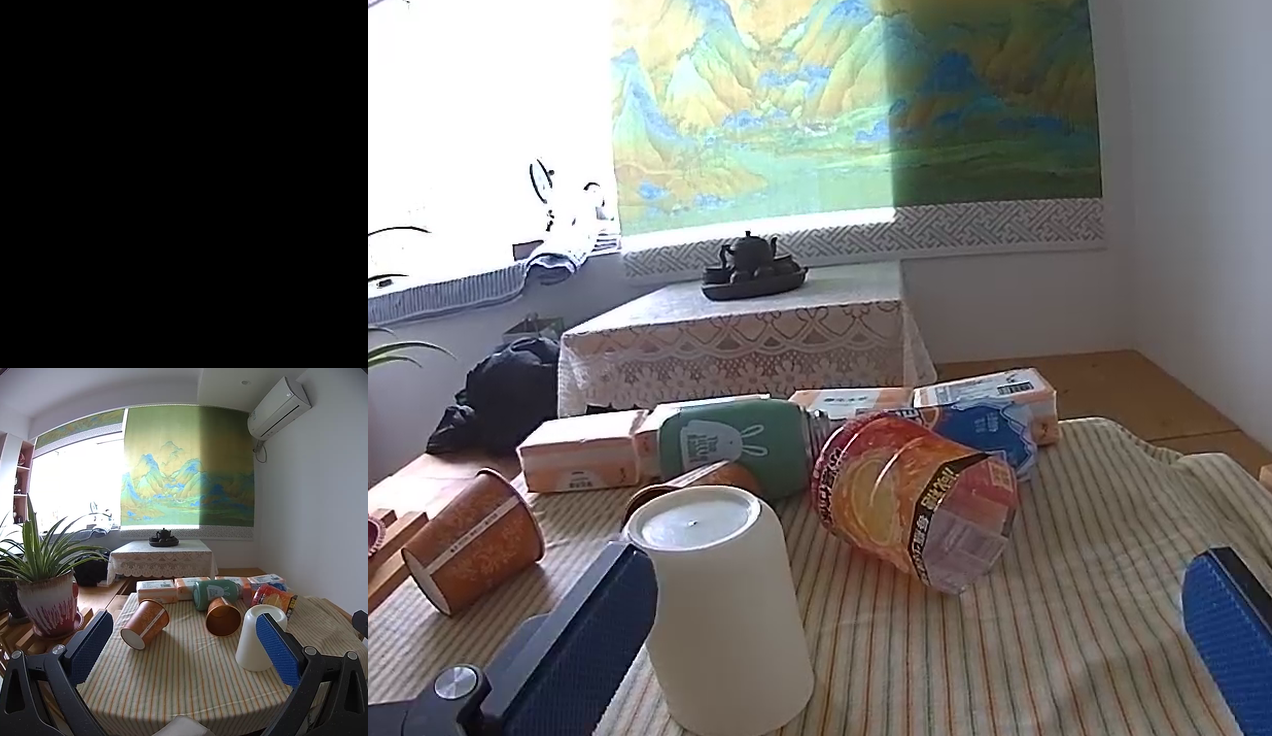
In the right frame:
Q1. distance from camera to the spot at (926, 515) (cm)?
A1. 31.2 cm

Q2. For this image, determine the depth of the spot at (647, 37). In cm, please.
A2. 174.3 cm

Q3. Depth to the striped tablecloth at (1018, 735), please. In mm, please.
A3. 228 mm

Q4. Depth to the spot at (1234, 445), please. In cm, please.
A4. 110.0 cm

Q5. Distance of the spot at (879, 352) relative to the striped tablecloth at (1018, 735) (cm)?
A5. 98.4 cm

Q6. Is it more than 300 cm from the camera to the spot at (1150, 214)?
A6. No

